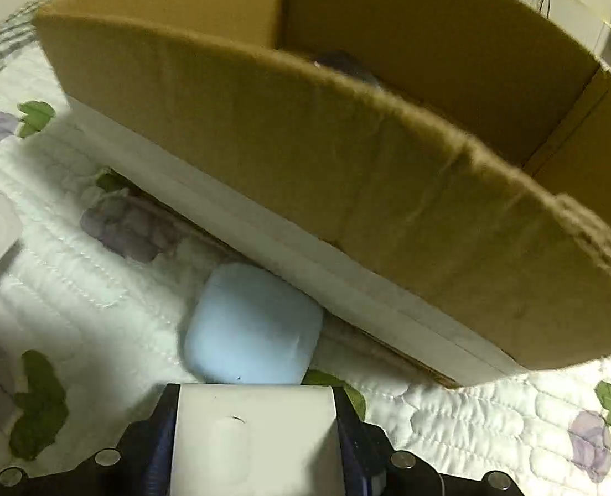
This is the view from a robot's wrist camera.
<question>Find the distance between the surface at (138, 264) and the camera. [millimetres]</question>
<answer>138 mm</answer>
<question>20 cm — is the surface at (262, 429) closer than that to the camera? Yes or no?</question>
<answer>yes</answer>
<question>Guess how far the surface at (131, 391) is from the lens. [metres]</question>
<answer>0.105 m</answer>
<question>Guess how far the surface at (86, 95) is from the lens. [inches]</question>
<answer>3.8 in</answer>
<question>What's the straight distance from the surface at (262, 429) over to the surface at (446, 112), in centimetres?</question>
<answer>23.2 cm</answer>
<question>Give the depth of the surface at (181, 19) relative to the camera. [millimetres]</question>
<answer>144 mm</answer>
